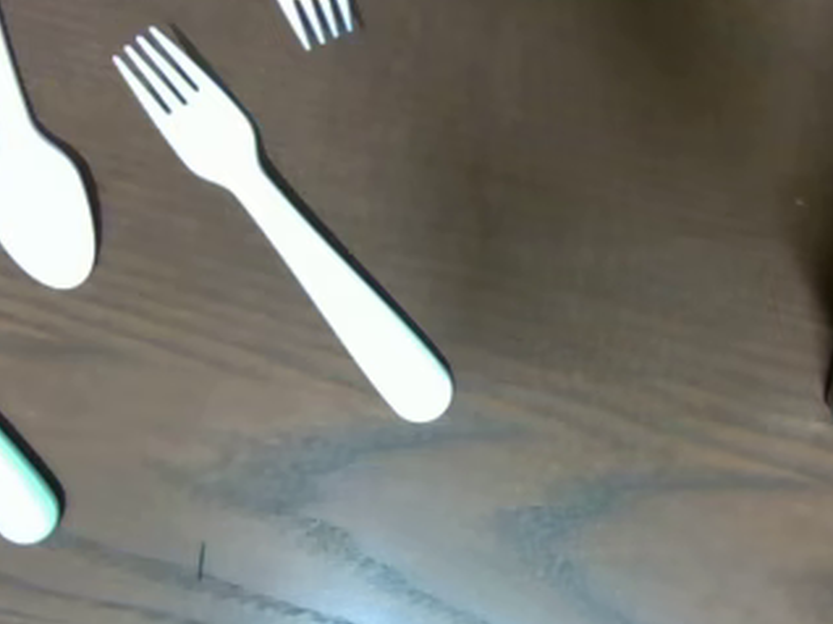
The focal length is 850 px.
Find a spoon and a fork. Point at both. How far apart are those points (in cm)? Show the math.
Spoon: pixel (35, 195), depth ≈ 29.0 cm
Fork: pixel (197, 116), depth ≈ 29.2 cm
Difference across the image ≈ 6.2 cm
Depth difference = 29.2 - 29.0 = 0.2 cm
Total distance = √(difference across the image² + depth difference²) = √(6.2² + 0.2²) = 6.2 cm
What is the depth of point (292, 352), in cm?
29.6
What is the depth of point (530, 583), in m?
0.300
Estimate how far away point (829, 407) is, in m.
0.304
